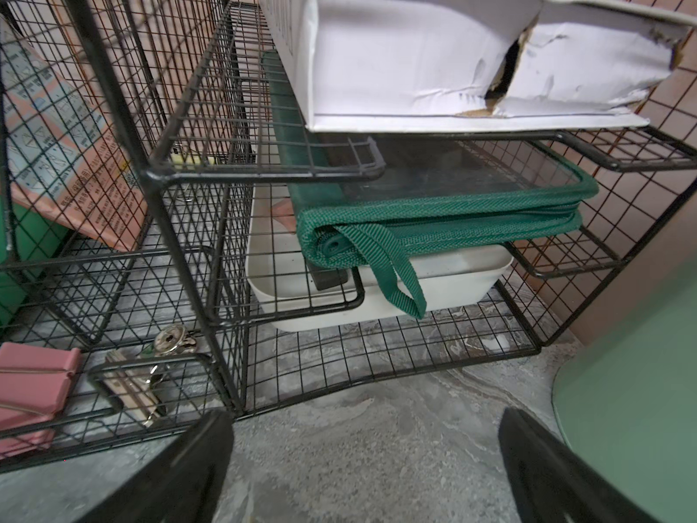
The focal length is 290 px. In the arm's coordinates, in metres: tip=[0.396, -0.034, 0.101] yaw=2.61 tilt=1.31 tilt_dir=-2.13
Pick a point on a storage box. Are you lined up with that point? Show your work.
Storage box: at (391, 66)
Spot straight below the gripper: (360, 499)
Error right in the picture: about 0.000 m
Error up in the picture: about 0.079 m
Picture right, in the arm's axes = (cos(yaw), sin(yaw)) = (cos(2.61), sin(2.61)) = (-0.862, 0.507)
Picture up, in the arm's axes = (-sin(yaw), cos(yaw)) = (-0.507, -0.862)
Move = error right * picture right + error up * picture up = 0.000 * (-0.862, 0.507) + 0.079 * (-0.507, -0.862) = (-0.040, -0.068) m
New position = tip + move = (0.396, -0.034) + (-0.040, -0.068) = (0.356, -0.102) m
Length of the move = sqrt((-0.040)^2 + (-0.068)^2) = 0.079 m
Lined up (within 0.02 m)? 0.079 >= 0.02, so no
